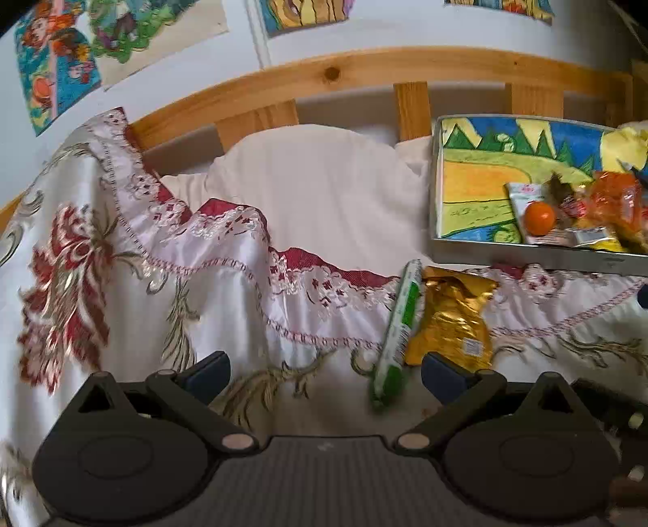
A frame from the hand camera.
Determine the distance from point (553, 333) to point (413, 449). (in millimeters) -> 207 mm.
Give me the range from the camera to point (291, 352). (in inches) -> 9.1 in.
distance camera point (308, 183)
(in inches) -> 13.0 in.
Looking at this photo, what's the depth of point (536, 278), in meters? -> 0.220 m.
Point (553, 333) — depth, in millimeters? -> 185 mm.
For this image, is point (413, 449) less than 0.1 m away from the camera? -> Yes.
